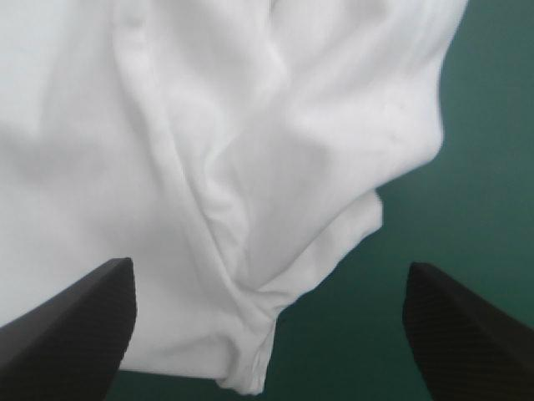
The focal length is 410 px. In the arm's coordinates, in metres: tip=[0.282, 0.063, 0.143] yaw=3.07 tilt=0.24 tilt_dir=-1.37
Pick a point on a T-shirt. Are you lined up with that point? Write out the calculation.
T-shirt: at (250, 192)
Where the gripper would land: (279, 230)
Gap right in the picture ~ -0.013 m
Gap up in the picture ~ 0.017 m
Picture right, in the arm's axes = (cos(yaw), sin(yaw)) = (cos(3.07), sin(3.07)) = (-0.997, 0.072)
Picture up, in the arm's axes = (-sin(yaw), cos(yaw)) = (-0.072, -0.997)
Move = gap right * picture right + gap up * picture up = -0.013 * (-0.997, 0.072) + 0.017 * (-0.072, -0.997) = (0.012, -0.018) m
Goal = tip + move = (0.282, 0.063) + (0.012, -0.018) = (0.294, 0.045) m
Distance to move = sqrt(0.012**2 + (-0.018)**2) = 0.022 m
Lined up (within 0.02 m)? 0.022 >= 0.02, so no
